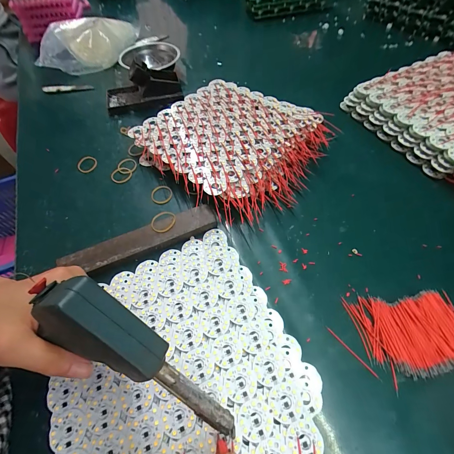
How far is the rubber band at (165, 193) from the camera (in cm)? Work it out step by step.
Endpoints: (150, 195), (172, 195)
Real size ≈ 3.2 cm
Apparent size = 172 − 150 = 22 px
Focal length ≈ 260 px
Distance from the camera = focal length × real size ÷ apparent size = 260 × 3.2 ÷ 22 = 37.8 cm
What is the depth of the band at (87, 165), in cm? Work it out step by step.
Endpoints: (76, 164), (97, 164)
Real size ≈ 3.4 cm
Apparent size = 97 − 76 = 21 px
Distance from the camera = focal length × real size ÷ apparent size = 260 × 3.4 ÷ 21 = 42.1 cm
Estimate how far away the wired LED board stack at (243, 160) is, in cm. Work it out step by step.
Endpoints: (150, 117), (294, 203)
Real size ≈ 27.8 cm
Apparent size = √((294 − 150)² + (203 − 117)²) = 168 px
Distance from the camera = focal length × real size ÷ apparent size = 260 × 27.8 ÷ 168 = 43.0 cm
